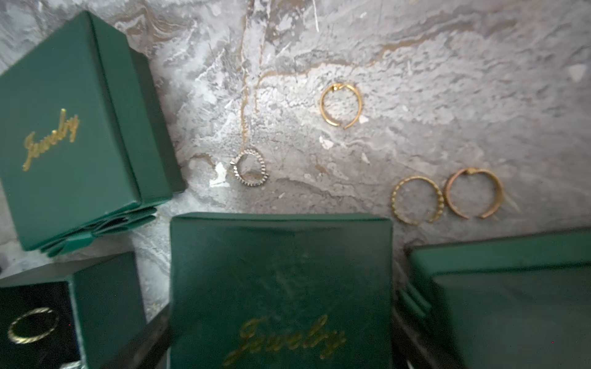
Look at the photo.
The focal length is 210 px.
**From the point at column 164, row 84, how far is the point at column 440, row 121? In cm, please.**
approx. 14.8 centimetres

**How far away from the viewer does the point at column 40, row 314 sit? In cm, please.**
approx. 13.3 centimetres

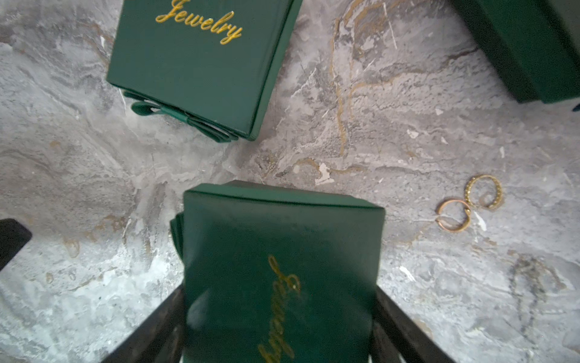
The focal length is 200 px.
**From the point at column 516, row 257, how far is the point at column 339, row 57? In cm, please.**
approx. 16.7 centimetres

**How far away from the viewer does the point at column 516, row 257 sit? In cm, please.**
approx. 13.1 centimetres

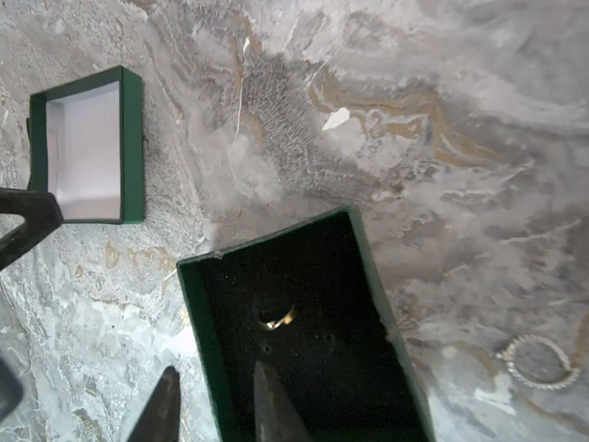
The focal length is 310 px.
**From the point at column 120, row 327, how far is the point at column 518, row 237? In cm, please.**
approx. 20.7 centimetres

**How far away from the viewer does the point at column 518, row 237 sit? In cm, please.**
approx. 13.9 centimetres

